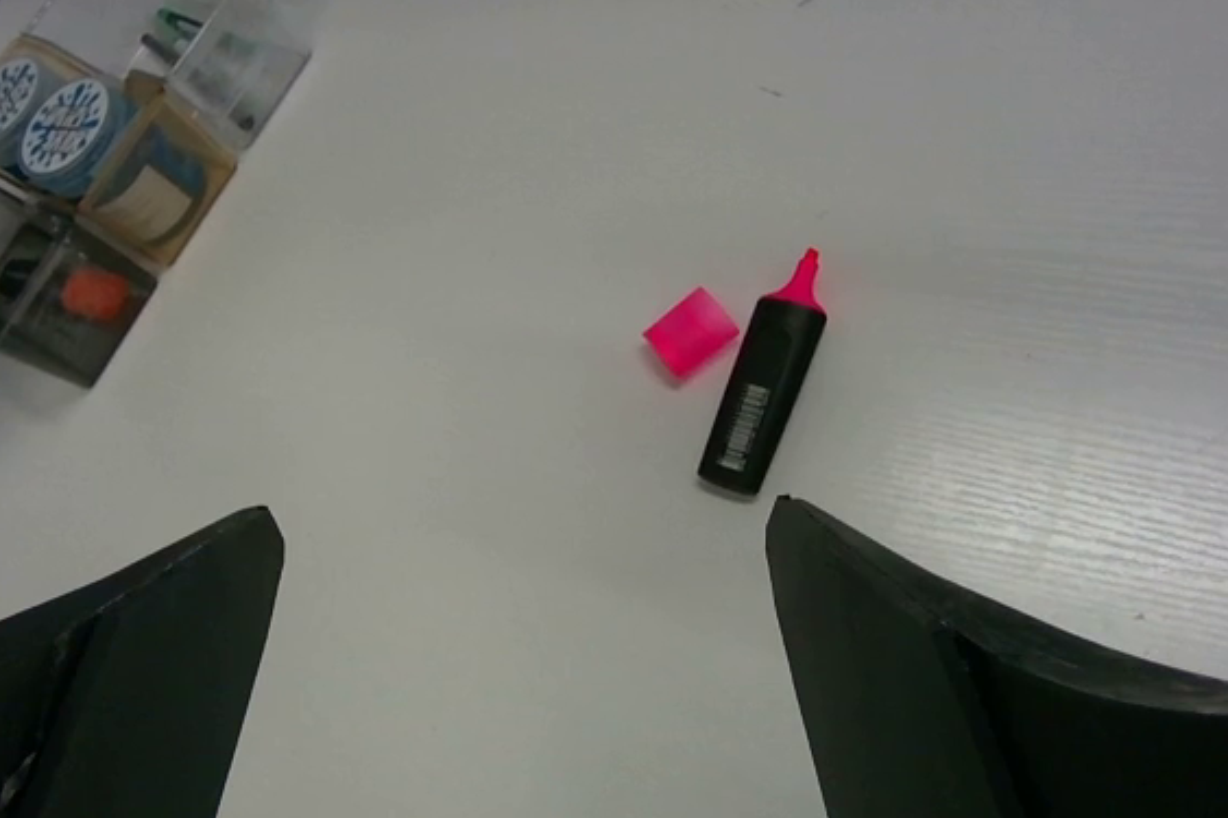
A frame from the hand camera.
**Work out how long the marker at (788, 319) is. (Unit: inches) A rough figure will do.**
It measures roughly 4 in.

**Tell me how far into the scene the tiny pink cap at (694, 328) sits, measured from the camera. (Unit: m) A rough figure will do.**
It's roughly 0.34 m from the lens.

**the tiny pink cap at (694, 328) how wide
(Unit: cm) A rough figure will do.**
roughly 3 cm

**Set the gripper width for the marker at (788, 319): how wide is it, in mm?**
Best guess: 25 mm.

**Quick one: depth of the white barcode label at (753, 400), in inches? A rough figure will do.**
12 in from the camera.

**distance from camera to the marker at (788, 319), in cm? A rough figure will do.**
I'd estimate 32 cm.

